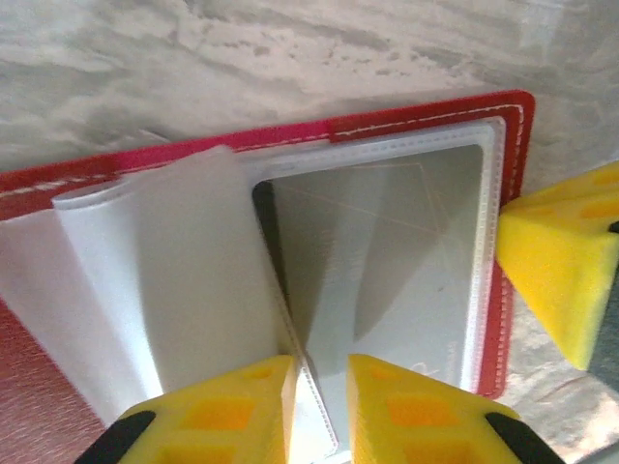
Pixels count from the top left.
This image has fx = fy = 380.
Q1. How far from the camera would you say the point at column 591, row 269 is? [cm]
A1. The point at column 591, row 269 is at a depth of 7.5 centimeters.

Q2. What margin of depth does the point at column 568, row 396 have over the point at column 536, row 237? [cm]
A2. Along the optical axis, the point at column 568, row 396 lies beyond the point at column 536, row 237 by 7.9 centimeters.

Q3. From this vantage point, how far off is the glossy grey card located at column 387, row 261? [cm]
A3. The glossy grey card located at column 387, row 261 has a depth from the camera of 9.0 centimeters.

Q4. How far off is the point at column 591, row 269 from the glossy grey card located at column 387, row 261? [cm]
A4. The Euclidean distance from the glossy grey card located at column 387, row 261 to the point at column 591, row 269 measures 4.1 centimeters.

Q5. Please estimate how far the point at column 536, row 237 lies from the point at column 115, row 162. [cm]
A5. The point at column 536, row 237 and the point at column 115, row 162 are 9.3 centimeters apart.

